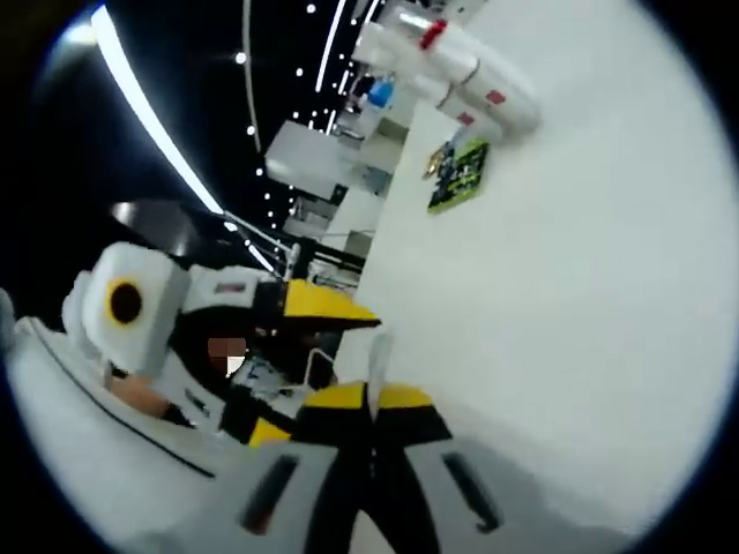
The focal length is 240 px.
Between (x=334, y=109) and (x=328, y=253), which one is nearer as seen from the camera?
(x=328, y=253)

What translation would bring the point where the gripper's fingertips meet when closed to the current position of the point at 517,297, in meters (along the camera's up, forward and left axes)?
(0.039, 0.017, -0.090)

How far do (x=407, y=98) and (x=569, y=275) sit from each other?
9.236 ft

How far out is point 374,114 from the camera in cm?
275.4

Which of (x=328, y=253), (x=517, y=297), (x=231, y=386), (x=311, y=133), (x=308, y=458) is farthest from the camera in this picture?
(x=311, y=133)

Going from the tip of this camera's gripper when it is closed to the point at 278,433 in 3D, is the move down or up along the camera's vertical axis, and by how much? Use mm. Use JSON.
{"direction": "down", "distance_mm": 20}

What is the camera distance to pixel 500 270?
171mm

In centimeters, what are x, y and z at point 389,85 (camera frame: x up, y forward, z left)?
(232.7, 232.4, -23.0)

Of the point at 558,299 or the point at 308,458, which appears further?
the point at 558,299

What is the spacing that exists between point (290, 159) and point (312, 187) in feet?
2.433

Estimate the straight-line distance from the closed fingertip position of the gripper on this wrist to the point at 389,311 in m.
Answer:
0.227

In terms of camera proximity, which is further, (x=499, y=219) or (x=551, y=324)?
(x=499, y=219)

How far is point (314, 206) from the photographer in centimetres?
527.1

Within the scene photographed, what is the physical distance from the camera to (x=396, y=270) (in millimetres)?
389

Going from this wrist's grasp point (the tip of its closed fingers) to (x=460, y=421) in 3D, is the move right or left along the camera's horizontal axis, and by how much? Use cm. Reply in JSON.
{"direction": "right", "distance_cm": 5.5}

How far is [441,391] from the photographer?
0.182 metres

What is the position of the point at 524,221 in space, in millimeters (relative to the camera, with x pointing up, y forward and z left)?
(41, 157, -119)

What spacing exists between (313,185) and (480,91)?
187.29 inches

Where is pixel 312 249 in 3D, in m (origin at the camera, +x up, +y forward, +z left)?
(0.084, 0.835, 0.207)

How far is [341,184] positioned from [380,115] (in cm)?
188.2

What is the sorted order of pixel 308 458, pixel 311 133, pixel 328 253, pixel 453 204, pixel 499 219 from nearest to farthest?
1. pixel 308 458
2. pixel 499 219
3. pixel 453 204
4. pixel 328 253
5. pixel 311 133

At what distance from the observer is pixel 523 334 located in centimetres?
12.9

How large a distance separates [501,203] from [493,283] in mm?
76

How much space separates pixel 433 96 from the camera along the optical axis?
17.9 cm

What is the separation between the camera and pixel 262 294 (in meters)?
0.122

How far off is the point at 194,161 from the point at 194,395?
360.1cm

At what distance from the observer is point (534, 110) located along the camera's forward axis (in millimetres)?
142
